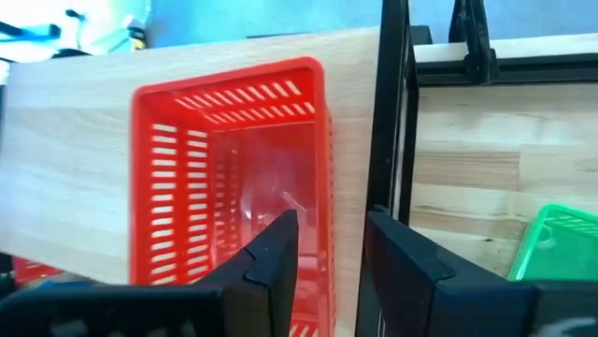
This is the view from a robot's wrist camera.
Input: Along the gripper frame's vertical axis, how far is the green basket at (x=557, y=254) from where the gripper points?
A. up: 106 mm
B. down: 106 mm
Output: B
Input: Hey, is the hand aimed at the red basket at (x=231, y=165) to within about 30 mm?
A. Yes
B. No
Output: B
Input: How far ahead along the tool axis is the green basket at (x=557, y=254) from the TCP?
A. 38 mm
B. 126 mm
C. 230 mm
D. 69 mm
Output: B
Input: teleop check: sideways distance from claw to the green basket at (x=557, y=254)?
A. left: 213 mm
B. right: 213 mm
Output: B
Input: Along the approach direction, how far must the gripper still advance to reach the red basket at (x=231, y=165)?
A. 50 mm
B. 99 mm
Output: B
